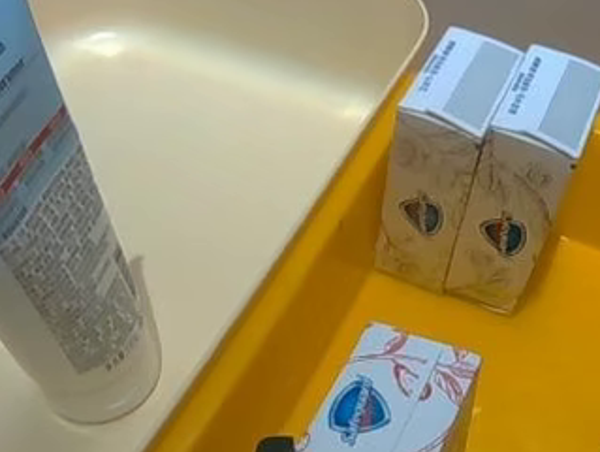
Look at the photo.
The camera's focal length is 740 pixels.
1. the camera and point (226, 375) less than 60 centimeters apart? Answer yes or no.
yes
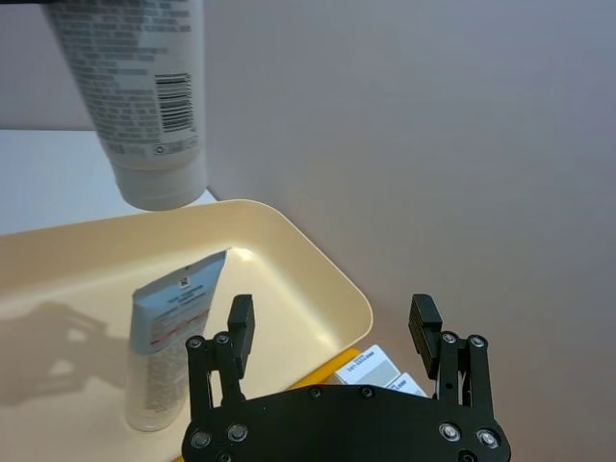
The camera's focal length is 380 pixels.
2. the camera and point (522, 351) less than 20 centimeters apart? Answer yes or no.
no
